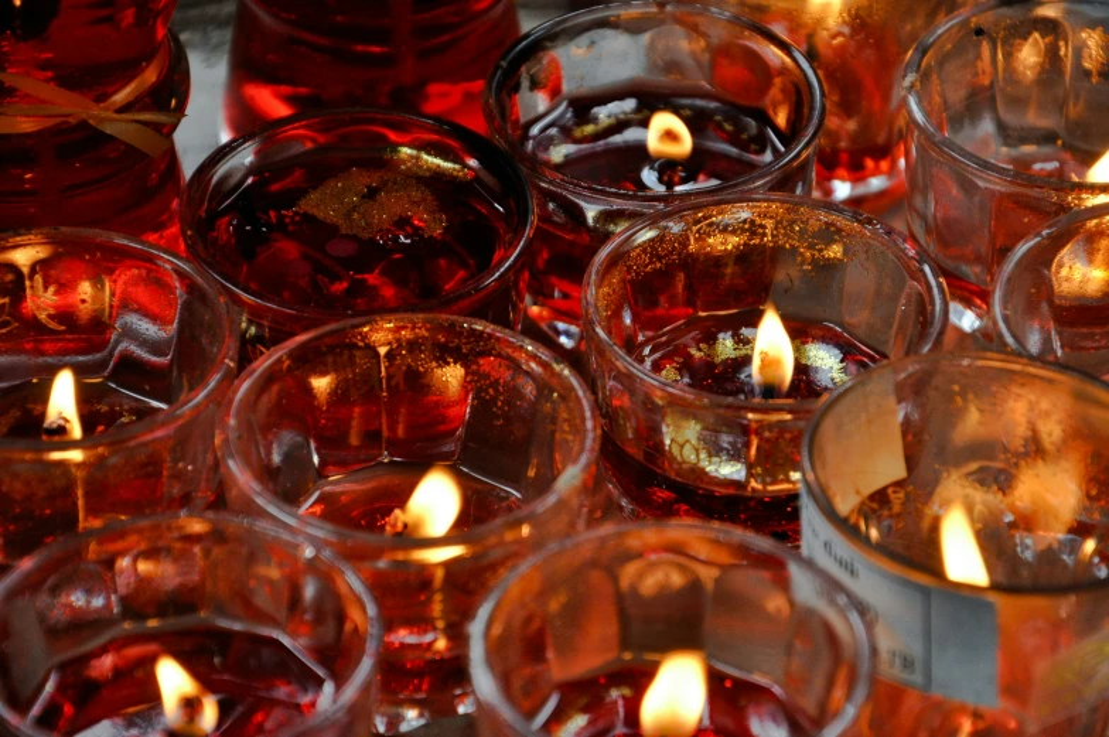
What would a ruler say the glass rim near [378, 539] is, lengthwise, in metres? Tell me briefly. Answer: Best guess, 0.061 m.
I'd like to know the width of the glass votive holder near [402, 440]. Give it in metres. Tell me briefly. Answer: Around 0.064 m across.
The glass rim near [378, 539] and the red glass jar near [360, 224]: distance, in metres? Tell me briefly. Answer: approx 0.116 m
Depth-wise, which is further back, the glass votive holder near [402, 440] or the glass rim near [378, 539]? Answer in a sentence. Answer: It would be the glass votive holder.
